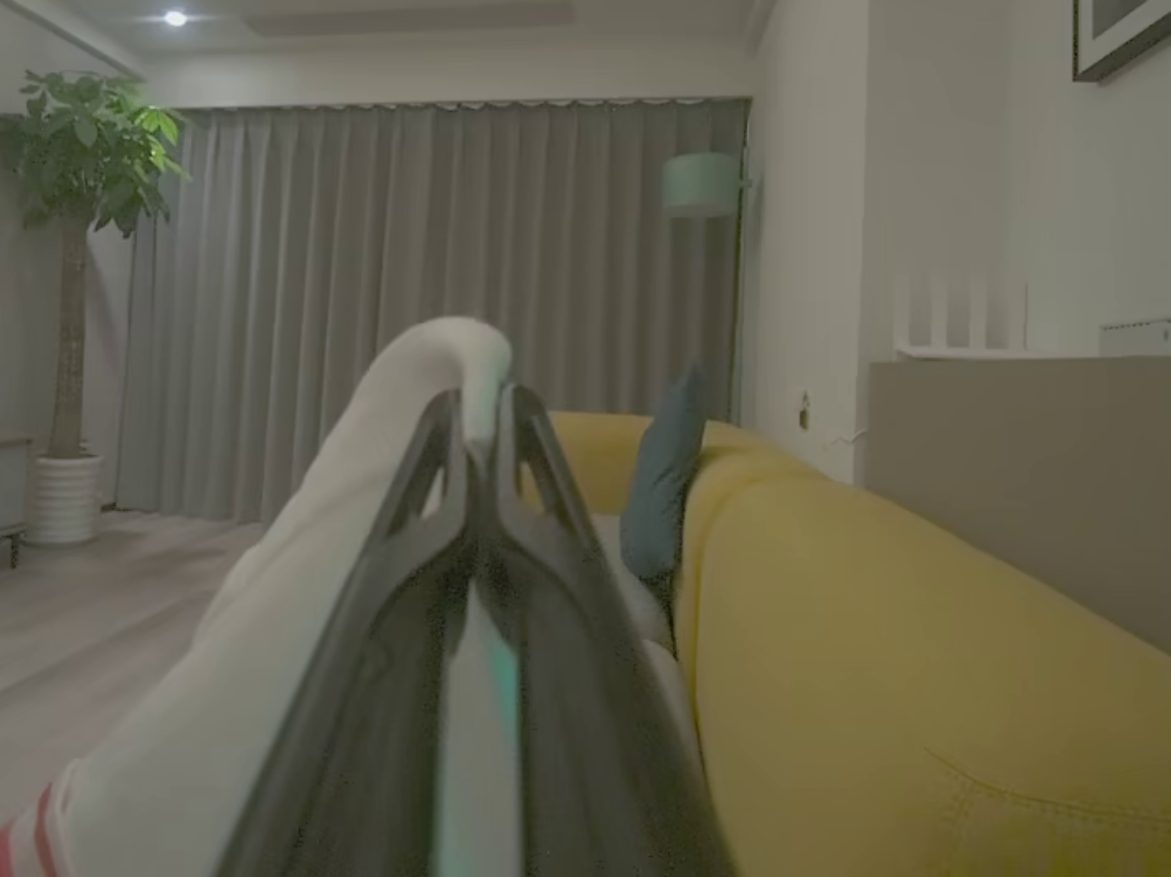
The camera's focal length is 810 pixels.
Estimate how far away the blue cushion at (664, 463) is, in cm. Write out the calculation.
Physical size ≈ 47.5 cm
Opposite edges: (642, 581), (681, 376)
Apparent size = √((681 - 642)² + (581 - 376)²) = 209 px
Depth = focal length × physical size / apparent size = 810 × 47.5 / 209 = 184.1 cm
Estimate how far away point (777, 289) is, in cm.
271.4
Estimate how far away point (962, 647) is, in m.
0.559
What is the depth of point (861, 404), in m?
1.660
